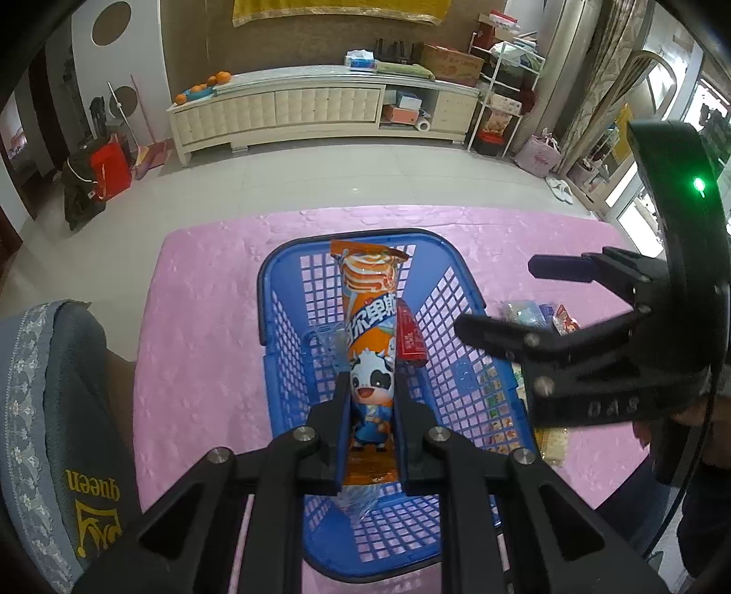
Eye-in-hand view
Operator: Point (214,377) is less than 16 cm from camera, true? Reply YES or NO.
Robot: NO
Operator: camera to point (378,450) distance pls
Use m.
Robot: about 0.095 m
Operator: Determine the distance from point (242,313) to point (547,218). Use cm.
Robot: about 61.5 cm
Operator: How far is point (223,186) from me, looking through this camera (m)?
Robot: about 1.055 m
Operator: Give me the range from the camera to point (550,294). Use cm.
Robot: about 39.4 cm
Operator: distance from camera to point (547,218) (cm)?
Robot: about 50.9 cm
